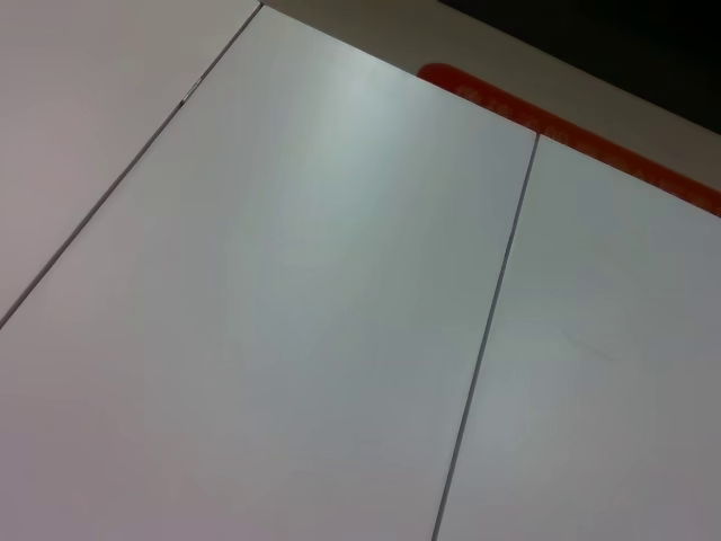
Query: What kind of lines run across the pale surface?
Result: Thin, dark, straight lines run between the pale panels like seams.
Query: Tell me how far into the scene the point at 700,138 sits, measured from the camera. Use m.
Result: 2.15m
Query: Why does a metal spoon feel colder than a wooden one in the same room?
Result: Metal carries heat away from your hand faster than wood does.
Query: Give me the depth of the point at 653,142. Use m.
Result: 2.08m
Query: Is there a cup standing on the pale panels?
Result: No, there isn't.
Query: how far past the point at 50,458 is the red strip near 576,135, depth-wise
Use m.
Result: 1.48m
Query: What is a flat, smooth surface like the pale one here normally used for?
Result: A flat, smooth surface like this is normally used for setting things down or covering an area neatly.
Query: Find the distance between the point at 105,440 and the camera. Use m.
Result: 0.53m
